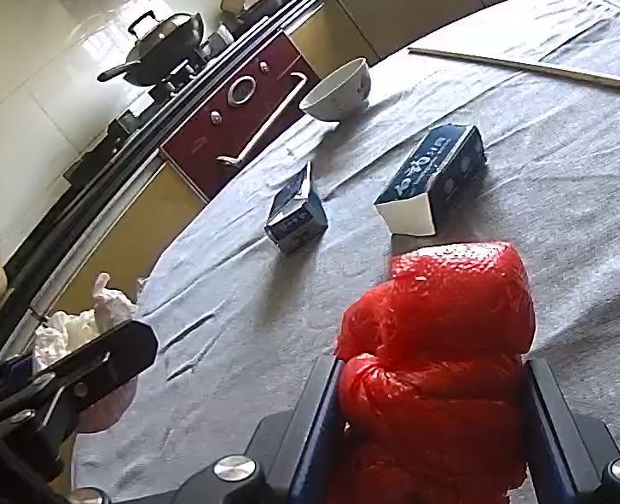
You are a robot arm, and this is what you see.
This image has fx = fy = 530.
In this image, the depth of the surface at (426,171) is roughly 375 millimetres.
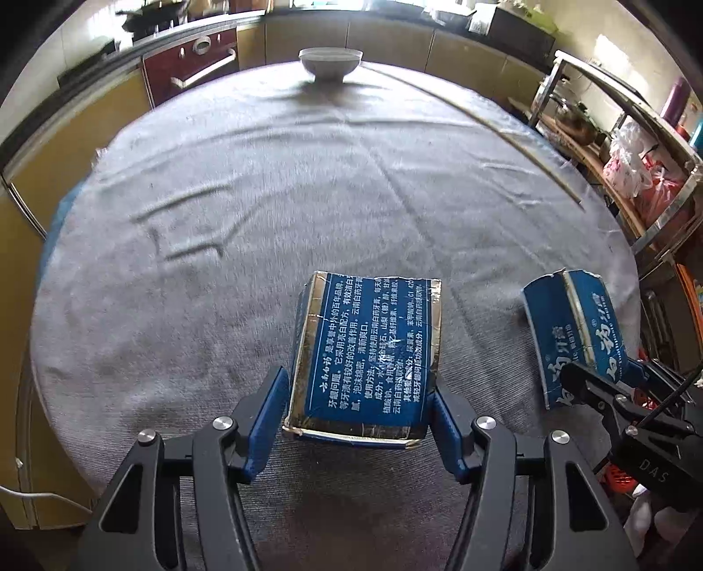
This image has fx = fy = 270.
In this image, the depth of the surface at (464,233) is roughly 210 millimetres.
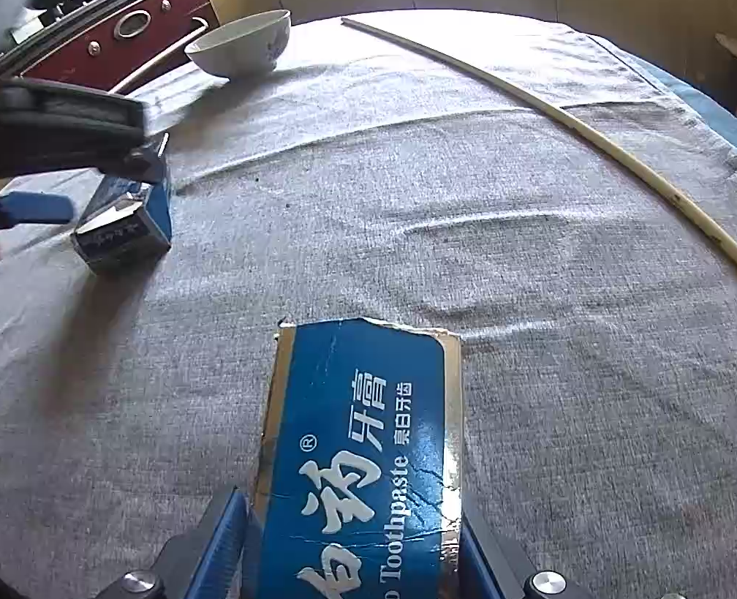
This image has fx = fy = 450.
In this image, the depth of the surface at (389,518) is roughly 92 millimetres.
